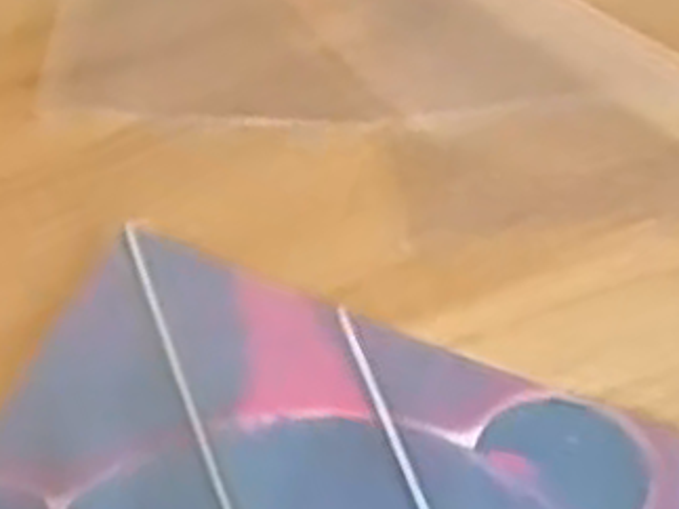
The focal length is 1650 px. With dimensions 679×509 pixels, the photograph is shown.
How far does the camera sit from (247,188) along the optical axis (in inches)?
22.69

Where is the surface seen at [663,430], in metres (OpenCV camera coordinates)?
(0.100, 0.054, 0.512)

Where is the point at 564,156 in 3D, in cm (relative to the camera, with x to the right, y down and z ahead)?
(7.9, -3.4, 58.0)

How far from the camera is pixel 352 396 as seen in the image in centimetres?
52.2

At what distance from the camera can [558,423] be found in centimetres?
51.6

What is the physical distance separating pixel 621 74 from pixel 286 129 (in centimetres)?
12.3

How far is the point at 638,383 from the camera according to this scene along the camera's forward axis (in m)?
0.53

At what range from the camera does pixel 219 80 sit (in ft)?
1.99

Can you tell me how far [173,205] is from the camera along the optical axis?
1.873 feet

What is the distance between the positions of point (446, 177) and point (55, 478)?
173 mm

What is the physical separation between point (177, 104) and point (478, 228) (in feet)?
0.40

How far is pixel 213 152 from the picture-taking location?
0.58 m

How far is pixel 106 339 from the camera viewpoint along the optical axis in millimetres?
534

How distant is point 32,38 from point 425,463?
9.15 inches

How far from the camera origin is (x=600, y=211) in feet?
1.85

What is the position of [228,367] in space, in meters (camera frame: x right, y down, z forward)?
(-0.036, 0.036, 0.527)
